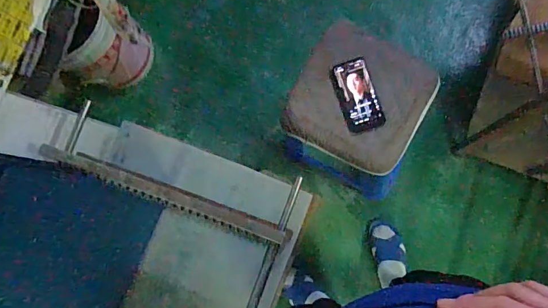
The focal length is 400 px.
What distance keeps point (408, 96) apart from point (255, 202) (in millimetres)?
421

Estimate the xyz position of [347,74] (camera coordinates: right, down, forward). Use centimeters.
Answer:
(17.2, -18.2, 91.5)

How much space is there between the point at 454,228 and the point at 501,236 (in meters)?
0.148

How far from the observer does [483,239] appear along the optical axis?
1.240 m

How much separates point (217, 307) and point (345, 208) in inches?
24.62

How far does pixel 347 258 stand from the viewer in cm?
131.4

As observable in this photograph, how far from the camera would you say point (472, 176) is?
4.100ft

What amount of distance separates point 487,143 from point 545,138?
0.582 feet

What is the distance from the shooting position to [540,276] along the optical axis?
1223 millimetres

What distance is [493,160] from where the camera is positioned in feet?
3.999

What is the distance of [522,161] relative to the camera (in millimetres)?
1142

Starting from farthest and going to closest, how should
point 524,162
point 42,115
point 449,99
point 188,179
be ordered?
point 449,99 → point 524,162 → point 188,179 → point 42,115

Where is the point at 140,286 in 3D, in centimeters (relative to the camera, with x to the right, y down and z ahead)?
(-27.6, 27.9, 88.6)

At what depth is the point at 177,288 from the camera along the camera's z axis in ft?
2.851

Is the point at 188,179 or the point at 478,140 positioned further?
the point at 478,140

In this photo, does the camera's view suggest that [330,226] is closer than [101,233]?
No

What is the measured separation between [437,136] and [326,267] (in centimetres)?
57.8

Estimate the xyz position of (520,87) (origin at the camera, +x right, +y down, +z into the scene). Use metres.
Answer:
(0.737, -0.198, 1.110)

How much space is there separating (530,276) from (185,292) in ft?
3.635

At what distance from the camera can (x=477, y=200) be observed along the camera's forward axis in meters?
1.244

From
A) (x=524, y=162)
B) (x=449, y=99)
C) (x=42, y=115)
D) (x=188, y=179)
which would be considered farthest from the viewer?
(x=449, y=99)

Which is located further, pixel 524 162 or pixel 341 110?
pixel 524 162

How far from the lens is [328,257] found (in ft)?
4.352
